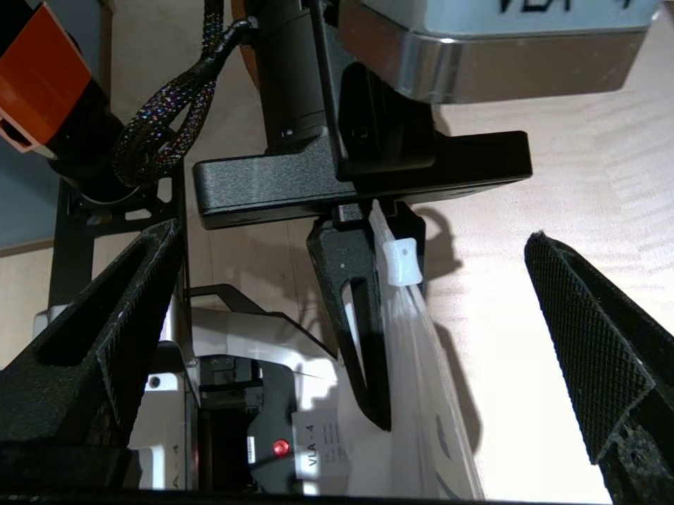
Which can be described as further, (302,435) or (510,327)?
(302,435)

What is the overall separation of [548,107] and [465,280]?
138 mm

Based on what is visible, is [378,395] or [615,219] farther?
[615,219]

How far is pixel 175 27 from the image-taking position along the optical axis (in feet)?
4.913

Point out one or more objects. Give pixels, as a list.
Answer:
- slider (399,261)

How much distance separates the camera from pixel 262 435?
0.761 m

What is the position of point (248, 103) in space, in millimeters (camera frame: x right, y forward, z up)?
(-268, 1345, 449)

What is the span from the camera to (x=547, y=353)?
0.856ft

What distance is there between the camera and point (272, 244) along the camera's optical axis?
116.7cm

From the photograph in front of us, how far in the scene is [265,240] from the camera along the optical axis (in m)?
1.175

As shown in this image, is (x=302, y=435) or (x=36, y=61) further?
(x=302, y=435)

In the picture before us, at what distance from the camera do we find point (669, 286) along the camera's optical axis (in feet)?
0.875

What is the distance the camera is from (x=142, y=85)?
142.3 cm

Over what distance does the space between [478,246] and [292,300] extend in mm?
851

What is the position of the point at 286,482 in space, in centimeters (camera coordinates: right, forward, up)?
(-8.2, 72.7, -37.3)

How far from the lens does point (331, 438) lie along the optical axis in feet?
2.434

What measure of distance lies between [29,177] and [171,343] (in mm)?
769

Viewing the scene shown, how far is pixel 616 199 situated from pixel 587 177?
0.022 m
